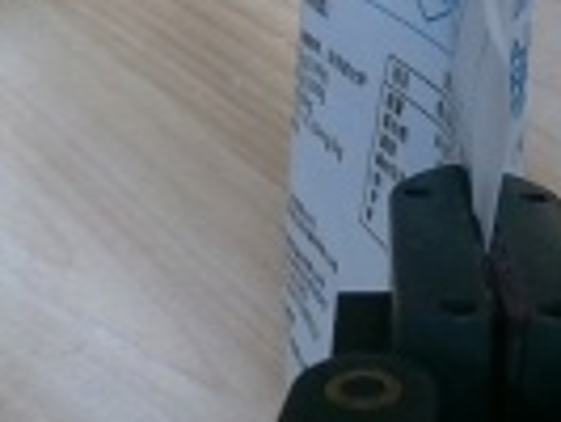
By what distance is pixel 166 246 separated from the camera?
0.776 feet

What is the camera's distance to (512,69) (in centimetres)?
10.5

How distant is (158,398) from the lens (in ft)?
0.783

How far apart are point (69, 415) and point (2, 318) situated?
1.17 inches

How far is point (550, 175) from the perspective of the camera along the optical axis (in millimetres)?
230

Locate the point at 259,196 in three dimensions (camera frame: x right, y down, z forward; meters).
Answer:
(-0.004, -0.004, 0.235)

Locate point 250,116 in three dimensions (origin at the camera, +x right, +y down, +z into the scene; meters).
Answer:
(-0.007, -0.024, 0.234)

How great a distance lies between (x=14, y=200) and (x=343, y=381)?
178 mm

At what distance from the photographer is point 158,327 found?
238 mm

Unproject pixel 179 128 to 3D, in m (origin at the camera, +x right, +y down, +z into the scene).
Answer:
(-0.024, -0.021, 0.235)

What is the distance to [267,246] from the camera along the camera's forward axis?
0.771 feet

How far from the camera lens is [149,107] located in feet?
0.771

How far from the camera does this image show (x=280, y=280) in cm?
23.5

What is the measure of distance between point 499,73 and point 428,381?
0.046 m

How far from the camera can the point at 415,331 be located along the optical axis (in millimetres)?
80
